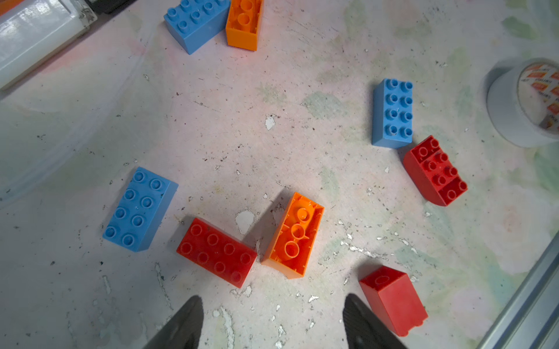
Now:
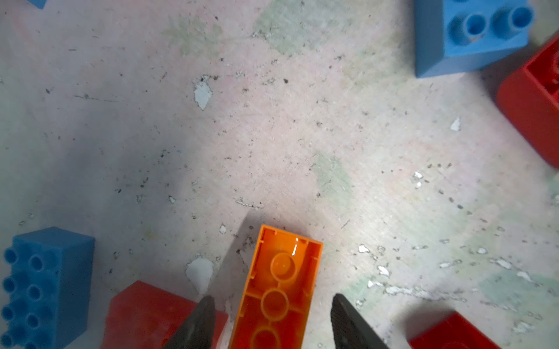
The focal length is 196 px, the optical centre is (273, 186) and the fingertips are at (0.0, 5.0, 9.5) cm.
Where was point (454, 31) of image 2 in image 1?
[386, 129]
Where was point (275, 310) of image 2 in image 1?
[298, 234]
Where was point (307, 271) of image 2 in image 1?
[315, 220]
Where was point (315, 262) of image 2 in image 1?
[319, 216]
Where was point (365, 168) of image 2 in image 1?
[346, 180]
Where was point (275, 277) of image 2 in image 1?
[299, 219]
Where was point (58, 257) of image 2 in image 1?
[167, 185]
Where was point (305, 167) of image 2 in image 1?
[316, 173]
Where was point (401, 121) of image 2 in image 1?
[364, 162]
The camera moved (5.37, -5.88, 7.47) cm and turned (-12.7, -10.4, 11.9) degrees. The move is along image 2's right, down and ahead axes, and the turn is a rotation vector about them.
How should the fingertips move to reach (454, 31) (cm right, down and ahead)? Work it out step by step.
Same point in image 1: (386, 129)
Lens distortion: small
Corrected for the turn = (386, 129) rotated by (12.7, 10.4, -11.9) degrees = (434, 32)
Disparity in x = 434 - 454 = -20 px
Pixels from centre = 434 - 273 = 161 px
Depth = (focal length · move right - pixels from centre · move ahead) / disparity = (196 · 5.37 - 161 · 7.47) / (-20) = (1052.52 - 1202.67) / (-20) = -150.15 / (-20) = 7.5 cm
Right of the camera ≈ 6.9 cm
Down from the camera ≈ -5.6 cm
From the fingertips = (right, down, depth) - fingertips = (6.9, -5.6, 7.5) - (0.0, 5.0, 9.5) = (6.9, -10.6, -2.0) cm
Between the fingers? no
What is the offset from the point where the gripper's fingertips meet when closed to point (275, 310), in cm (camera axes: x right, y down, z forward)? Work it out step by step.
Same point in image 1: (298, 234)
Lens distortion: small
Corrected for the turn = (298, 234) rotated by (12.7, 10.4, -11.9) degrees = (339, 181)
Disparity in y = 181 - 310 = -129 px
Pixels from centre = 181 - 186 = -5 px
Depth = (focal length · move down - pixels from centre · move ahead) / disparity = (196 · (-5.88) - (-5) · 7.47) / (-129) = (-1152.48 - (-37.35)) / (-129) = -1115.13 / (-129) = 8.6 cm
Right of the camera ≈ 0.1 cm
Down from the camera ≈ 5.1 cm
From the fingertips = (right, down, depth) - fingertips = (0.1, 5.1, 8.6) - (0.0, 5.0, 9.5) = (0.1, 0.1, -0.9) cm
Between the fingers? yes
